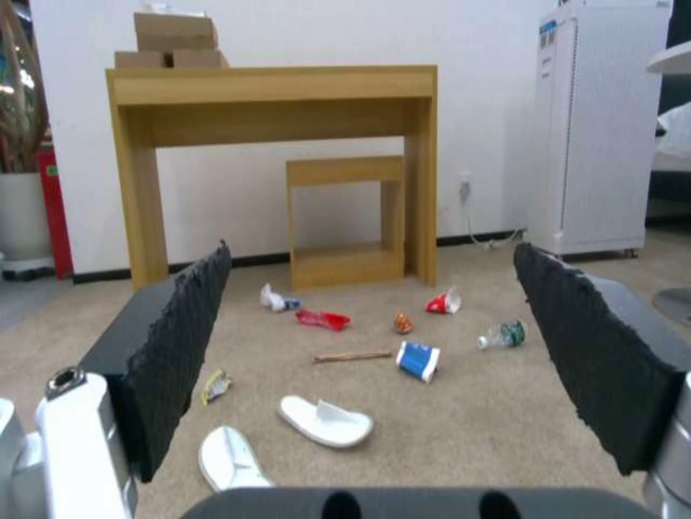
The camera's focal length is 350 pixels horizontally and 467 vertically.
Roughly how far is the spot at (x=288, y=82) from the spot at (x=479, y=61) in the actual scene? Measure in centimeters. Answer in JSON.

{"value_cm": 140.9}

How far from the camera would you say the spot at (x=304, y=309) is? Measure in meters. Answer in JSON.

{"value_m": 1.528}

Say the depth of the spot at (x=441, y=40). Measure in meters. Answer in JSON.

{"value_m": 2.177}

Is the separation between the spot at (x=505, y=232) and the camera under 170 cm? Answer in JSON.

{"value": false}

